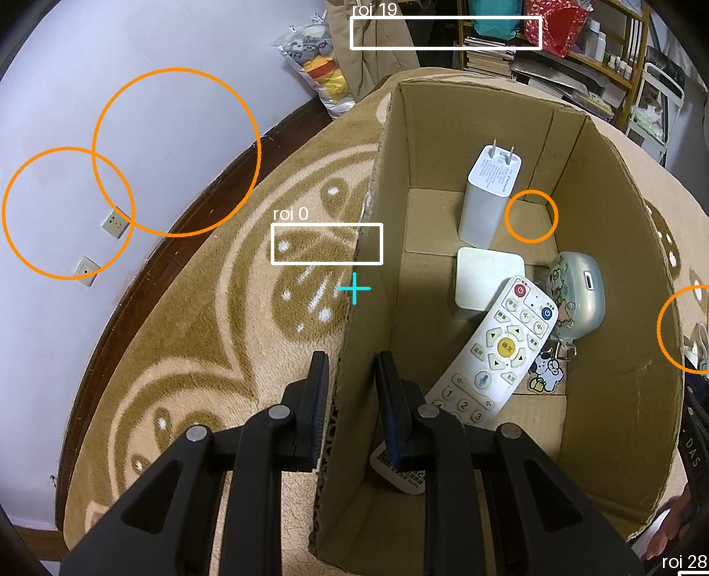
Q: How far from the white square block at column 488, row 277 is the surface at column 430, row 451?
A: approximately 5 inches
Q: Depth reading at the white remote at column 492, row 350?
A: approximately 5 inches
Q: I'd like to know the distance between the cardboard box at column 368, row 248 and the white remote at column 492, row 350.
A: approximately 4 inches
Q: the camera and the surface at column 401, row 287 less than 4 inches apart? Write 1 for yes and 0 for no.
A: 0
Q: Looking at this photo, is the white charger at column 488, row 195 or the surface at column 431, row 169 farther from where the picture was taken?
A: the surface at column 431, row 169
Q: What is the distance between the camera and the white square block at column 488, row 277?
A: approximately 6 inches
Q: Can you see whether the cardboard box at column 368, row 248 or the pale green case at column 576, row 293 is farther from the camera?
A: the pale green case
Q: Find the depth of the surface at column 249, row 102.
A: approximately 32 inches
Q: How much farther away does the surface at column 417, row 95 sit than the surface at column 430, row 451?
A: approximately 3 inches
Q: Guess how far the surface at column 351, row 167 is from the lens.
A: approximately 11 inches
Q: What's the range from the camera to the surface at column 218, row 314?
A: approximately 9 inches
